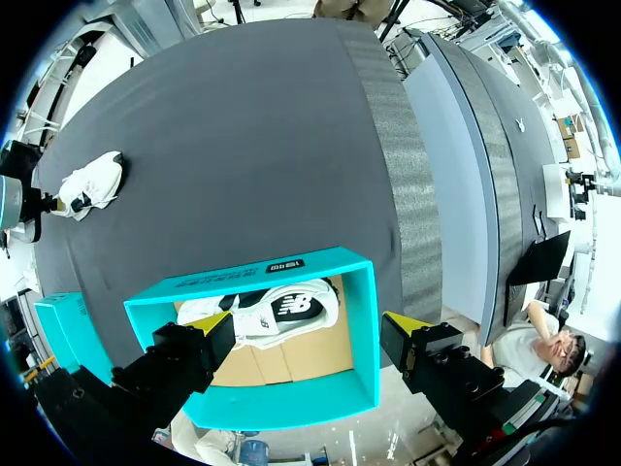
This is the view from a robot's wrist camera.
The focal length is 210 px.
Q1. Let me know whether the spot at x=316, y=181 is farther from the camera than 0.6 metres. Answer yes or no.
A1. no

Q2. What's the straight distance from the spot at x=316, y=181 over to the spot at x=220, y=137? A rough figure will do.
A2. 0.21 metres

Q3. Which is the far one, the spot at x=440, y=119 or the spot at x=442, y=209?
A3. the spot at x=442, y=209

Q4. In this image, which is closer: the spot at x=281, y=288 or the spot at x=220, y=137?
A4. the spot at x=281, y=288

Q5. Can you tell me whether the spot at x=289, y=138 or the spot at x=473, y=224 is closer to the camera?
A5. the spot at x=289, y=138

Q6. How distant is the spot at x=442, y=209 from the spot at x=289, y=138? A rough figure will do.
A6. 0.71 metres

